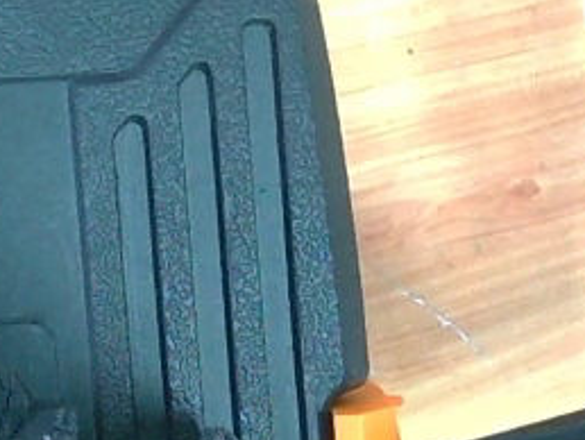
<question>Taking depth into account, what's the distance between the spot at pixel 148,3 and the spot at pixel 377,48? Roughly is fine. Say it as you would aloud.</question>
<answer>Four inches</answer>
<question>Say the depth of the spot at pixel 468,139. Roughly is fine. Say it as you would aloud.</question>
<answer>Ten inches</answer>
<question>How far from the spot at pixel 468,139 is the spot at pixel 232,280? Roughly is fine. Say it as you would aloud.</question>
<answer>Five inches</answer>
<question>Is the spot at pixel 445,159 more than 16 inches from where the picture was taken? Yes or no?</question>
<answer>No</answer>
<question>What's the z-distance of the spot at pixel 232,280 from the camera? Roughly is fine. Say it as you would aloud.</question>
<answer>Six inches</answer>
